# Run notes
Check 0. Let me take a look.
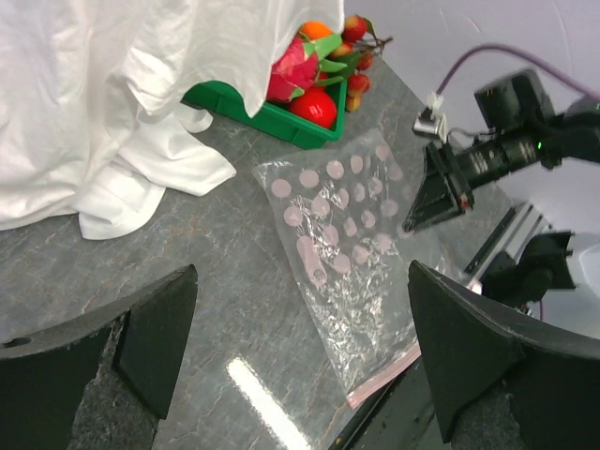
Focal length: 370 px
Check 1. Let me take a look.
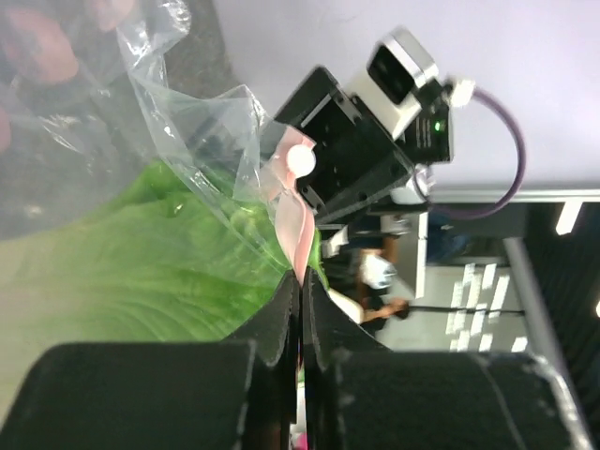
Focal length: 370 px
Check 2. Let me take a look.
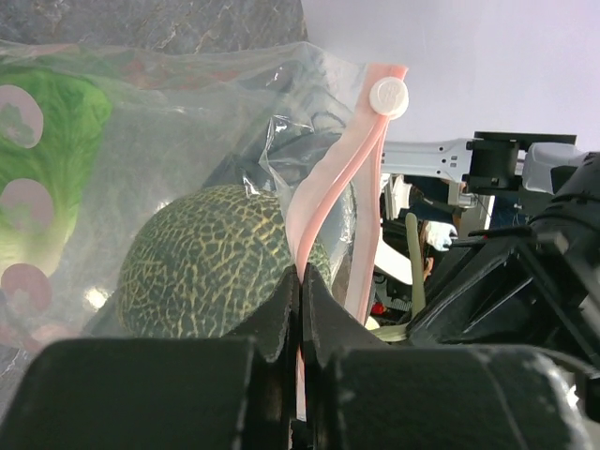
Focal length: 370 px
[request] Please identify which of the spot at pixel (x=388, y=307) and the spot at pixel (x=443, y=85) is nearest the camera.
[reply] The spot at pixel (x=443, y=85), by the look of it.
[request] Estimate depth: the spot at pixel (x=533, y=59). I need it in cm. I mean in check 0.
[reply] I'd say 68.1 cm.
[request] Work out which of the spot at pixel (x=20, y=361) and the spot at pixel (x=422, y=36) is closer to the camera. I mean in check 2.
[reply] I'd say the spot at pixel (x=20, y=361).
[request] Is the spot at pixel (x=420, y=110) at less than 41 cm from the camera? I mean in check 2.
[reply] no
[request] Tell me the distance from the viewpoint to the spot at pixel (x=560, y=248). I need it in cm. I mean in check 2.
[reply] About 20.2 cm.
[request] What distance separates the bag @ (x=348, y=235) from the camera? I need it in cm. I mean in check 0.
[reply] Estimated at 55.9 cm.
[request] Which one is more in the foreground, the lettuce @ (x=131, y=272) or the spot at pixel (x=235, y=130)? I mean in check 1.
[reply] Going with the lettuce @ (x=131, y=272).
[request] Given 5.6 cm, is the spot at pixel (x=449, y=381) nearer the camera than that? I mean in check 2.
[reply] yes
